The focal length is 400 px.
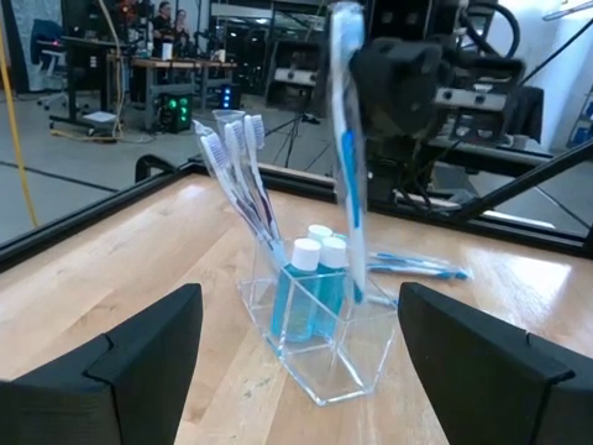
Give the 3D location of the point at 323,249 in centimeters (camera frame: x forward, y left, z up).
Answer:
(34.4, -2.2, -2.3)

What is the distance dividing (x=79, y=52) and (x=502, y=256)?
3.862 m

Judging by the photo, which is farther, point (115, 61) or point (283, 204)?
point (115, 61)

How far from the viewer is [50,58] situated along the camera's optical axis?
155.61 inches

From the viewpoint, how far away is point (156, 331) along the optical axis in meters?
0.073

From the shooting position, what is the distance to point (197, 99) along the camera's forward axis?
4083 millimetres

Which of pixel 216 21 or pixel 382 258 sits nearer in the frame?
pixel 382 258

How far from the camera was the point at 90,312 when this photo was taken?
34.8 centimetres

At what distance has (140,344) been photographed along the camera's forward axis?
0.222 feet

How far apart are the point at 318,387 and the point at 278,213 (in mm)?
346

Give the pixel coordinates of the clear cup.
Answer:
[326, 340]

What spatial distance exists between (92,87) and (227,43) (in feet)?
4.469

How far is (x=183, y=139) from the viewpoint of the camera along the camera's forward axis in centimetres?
374.5

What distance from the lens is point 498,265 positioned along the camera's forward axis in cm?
58.3

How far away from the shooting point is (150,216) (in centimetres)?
54.3

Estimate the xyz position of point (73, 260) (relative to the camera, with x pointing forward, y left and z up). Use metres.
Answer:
(0.417, 0.245, -0.041)

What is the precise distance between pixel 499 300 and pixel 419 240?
154 mm

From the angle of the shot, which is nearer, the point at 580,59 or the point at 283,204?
the point at 283,204

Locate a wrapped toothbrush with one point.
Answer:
(349,147)
